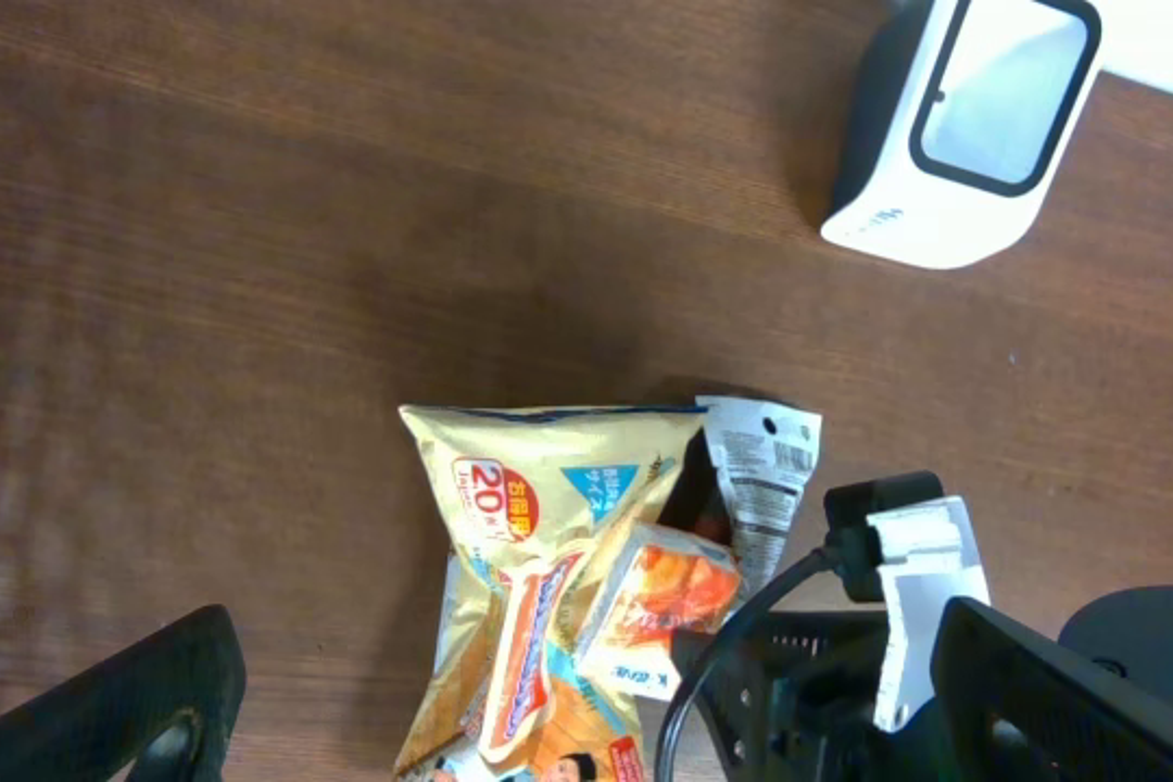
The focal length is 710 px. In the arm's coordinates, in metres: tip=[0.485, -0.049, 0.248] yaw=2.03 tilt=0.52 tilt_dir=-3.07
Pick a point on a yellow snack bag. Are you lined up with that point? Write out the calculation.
Yellow snack bag: at (555, 476)
Where the gripper would land: (492, 490)
Offset right in the image ~ 0.025 m
Offset up in the image ~ 0.004 m
Image right, in the arm's axes = (cos(yaw), sin(yaw)) = (cos(2.03), sin(2.03)) = (-0.443, 0.896)
Image up, in the arm's axes = (-sin(yaw), cos(yaw)) = (-0.896, -0.443)
Move = offset right * image right + offset up * image up = 0.025 * (-0.443, 0.896) + 0.004 * (-0.896, -0.443) = (-0.015, 0.021) m
Target = tip + move = (0.485, -0.049) + (-0.015, 0.021) = (0.470, -0.028) m
Distance to move = sqrt((-0.015)**2 + 0.021**2) = 0.026 m
Lined up (within 0.02 m)? 0.026 >= 0.02, so no
